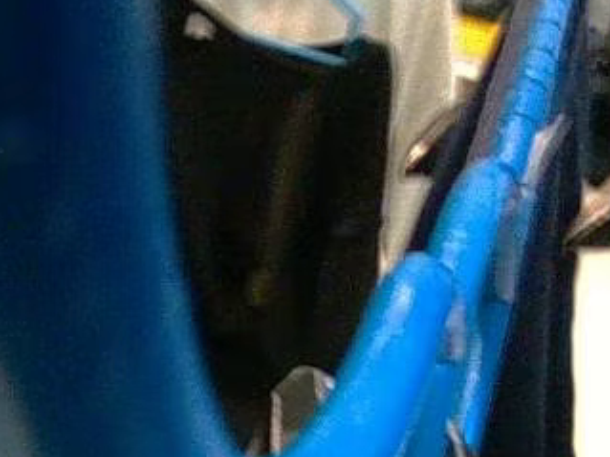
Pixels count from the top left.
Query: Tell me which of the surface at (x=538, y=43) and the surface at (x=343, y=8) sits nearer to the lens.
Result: the surface at (x=538, y=43)
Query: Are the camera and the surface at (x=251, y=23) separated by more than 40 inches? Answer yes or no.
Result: no
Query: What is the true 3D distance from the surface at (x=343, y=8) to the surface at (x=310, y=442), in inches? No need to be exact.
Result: 24 inches
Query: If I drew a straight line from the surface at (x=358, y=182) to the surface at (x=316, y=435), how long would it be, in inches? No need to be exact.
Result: 22 inches
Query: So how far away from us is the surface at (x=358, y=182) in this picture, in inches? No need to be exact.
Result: 25 inches
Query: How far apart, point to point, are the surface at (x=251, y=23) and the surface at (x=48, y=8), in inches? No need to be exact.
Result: 25 inches
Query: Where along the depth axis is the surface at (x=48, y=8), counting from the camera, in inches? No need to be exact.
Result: 2 inches
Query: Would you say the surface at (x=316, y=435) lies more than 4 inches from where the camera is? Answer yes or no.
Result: no
